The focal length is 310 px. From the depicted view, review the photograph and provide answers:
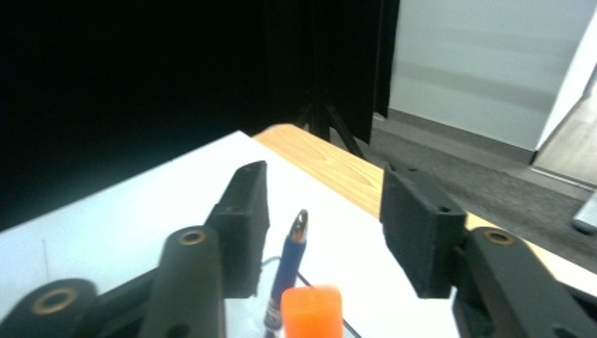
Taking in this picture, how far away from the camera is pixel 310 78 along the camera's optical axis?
1288 millimetres

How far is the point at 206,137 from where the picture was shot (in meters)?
1.034

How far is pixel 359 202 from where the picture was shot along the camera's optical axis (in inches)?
15.24

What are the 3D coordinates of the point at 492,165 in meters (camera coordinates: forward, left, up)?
(1.409, -0.899, 0.013)

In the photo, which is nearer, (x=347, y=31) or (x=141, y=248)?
(x=141, y=248)

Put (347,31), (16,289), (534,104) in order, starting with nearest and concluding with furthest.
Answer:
(16,289), (347,31), (534,104)

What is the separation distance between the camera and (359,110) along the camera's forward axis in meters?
1.283

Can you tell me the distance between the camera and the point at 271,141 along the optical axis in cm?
52.3

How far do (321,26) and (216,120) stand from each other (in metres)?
0.561

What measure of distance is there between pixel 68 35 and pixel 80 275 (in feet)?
2.016

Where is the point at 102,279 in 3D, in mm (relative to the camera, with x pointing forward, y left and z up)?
(300, 193, -110)

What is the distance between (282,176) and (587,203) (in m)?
1.285

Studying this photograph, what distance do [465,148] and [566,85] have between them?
0.458 metres

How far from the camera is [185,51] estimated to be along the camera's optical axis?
87.4 cm

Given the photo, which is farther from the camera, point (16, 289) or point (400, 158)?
point (400, 158)

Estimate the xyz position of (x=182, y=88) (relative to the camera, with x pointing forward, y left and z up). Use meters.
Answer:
(0.905, 0.342, 0.238)

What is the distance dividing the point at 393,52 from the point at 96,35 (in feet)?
4.539

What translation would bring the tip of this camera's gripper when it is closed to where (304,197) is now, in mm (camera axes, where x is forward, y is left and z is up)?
(259, 0, -29)

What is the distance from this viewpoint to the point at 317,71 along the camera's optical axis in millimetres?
1280

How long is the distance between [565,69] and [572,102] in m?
0.583

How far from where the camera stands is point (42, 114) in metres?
0.691

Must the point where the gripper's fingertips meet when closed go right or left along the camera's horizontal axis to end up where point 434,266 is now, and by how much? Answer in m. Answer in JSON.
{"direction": "right", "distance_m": 0.025}

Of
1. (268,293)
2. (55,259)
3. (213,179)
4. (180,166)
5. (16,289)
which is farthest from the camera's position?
(180,166)

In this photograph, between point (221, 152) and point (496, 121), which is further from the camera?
point (496, 121)

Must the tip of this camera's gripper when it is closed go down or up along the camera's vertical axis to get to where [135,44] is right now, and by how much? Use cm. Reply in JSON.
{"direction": "up", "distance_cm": 32.2}

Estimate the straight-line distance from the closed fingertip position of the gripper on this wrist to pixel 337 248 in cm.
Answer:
20.9

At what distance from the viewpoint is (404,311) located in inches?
9.71
